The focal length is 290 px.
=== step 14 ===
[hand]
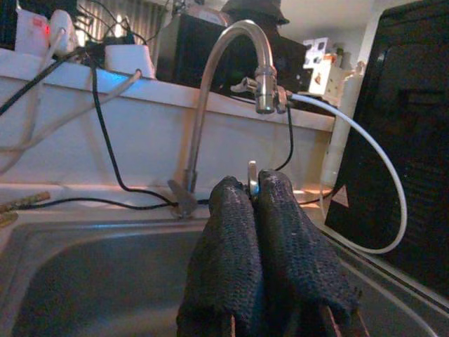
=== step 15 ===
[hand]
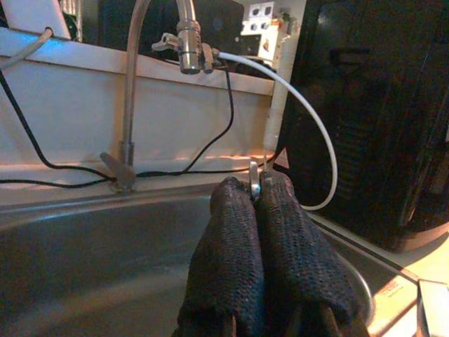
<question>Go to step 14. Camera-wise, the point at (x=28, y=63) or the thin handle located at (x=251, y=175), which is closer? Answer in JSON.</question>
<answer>{"value": "thin handle located at (x=251, y=175)"}</answer>
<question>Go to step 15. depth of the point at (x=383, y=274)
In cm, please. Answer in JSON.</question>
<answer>{"value_cm": 39.3}</answer>
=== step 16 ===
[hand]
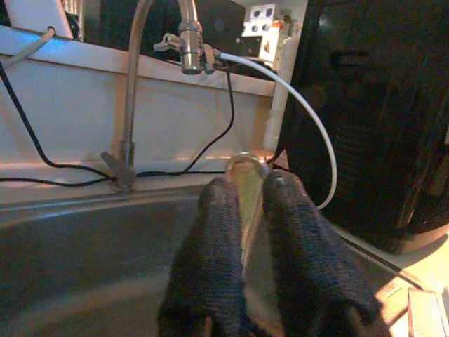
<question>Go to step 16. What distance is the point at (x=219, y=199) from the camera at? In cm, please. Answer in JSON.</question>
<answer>{"value_cm": 8.3}</answer>
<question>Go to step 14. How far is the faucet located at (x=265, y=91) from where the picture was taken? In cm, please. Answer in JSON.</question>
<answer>{"value_cm": 32.6}</answer>
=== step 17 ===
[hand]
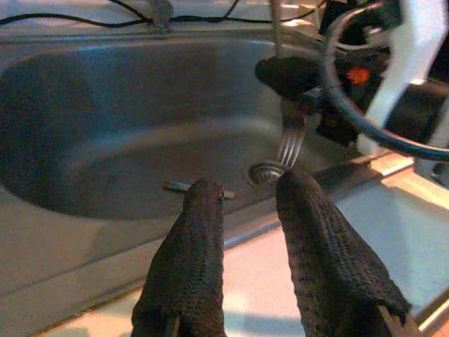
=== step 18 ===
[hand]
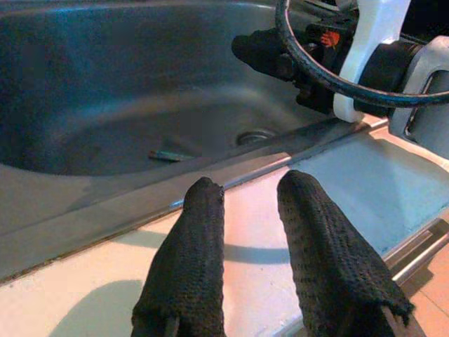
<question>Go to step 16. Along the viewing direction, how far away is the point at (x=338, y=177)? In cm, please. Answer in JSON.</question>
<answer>{"value_cm": 49.2}</answer>
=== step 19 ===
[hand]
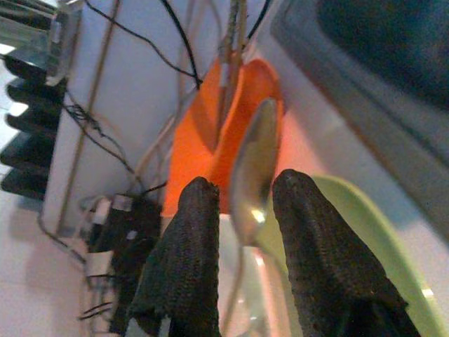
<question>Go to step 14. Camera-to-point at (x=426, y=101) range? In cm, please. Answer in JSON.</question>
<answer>{"value_cm": 43.1}</answer>
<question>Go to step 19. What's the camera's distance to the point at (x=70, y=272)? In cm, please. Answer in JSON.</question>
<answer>{"value_cm": 63.3}</answer>
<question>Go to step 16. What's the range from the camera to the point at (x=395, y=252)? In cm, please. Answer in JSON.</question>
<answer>{"value_cm": 44.5}</answer>
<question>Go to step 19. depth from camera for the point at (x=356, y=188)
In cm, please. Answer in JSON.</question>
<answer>{"value_cm": 16.5}</answer>
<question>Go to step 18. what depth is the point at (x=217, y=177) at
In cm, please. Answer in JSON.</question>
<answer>{"value_cm": 15.2}</answer>
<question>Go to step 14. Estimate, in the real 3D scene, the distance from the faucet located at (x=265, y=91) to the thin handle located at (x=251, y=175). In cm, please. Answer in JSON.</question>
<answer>{"value_cm": 25.4}</answer>
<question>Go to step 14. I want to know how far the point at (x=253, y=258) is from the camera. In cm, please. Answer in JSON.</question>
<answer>{"value_cm": 6.2}</answer>
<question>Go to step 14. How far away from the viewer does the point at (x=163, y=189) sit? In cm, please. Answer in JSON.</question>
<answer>{"value_cm": 53.5}</answer>
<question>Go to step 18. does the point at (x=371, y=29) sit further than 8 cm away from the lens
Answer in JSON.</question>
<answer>{"value": true}</answer>
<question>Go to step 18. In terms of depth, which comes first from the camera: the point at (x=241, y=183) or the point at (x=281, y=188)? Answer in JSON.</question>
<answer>{"value": "point at (x=281, y=188)"}</answer>
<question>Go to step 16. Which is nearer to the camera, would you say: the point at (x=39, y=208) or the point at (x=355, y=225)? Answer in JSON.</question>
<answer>{"value": "point at (x=39, y=208)"}</answer>
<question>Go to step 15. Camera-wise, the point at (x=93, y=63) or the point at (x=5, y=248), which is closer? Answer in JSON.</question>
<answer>{"value": "point at (x=5, y=248)"}</answer>
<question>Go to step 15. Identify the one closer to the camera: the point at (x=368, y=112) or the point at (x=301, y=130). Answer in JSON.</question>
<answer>{"value": "point at (x=368, y=112)"}</answer>
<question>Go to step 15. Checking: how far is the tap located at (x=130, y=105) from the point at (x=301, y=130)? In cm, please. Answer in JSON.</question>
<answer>{"value_cm": 31.5}</answer>
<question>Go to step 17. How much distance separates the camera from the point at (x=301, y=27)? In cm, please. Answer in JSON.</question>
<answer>{"value_cm": 56.5}</answer>
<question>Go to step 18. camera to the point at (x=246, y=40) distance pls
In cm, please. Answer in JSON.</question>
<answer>{"value_cm": 21.9}</answer>
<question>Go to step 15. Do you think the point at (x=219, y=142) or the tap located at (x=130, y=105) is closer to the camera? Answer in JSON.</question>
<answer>{"value": "tap located at (x=130, y=105)"}</answer>
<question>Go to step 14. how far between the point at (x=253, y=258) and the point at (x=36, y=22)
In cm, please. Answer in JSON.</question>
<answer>{"value_cm": 50.5}</answer>
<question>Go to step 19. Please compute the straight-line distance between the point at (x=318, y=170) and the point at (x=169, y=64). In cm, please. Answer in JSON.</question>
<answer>{"value_cm": 31.6}</answer>
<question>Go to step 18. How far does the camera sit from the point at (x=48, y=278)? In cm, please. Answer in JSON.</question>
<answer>{"value_cm": 10.7}</answer>
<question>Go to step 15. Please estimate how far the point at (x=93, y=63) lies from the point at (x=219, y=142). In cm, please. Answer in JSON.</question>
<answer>{"value_cm": 31.7}</answer>
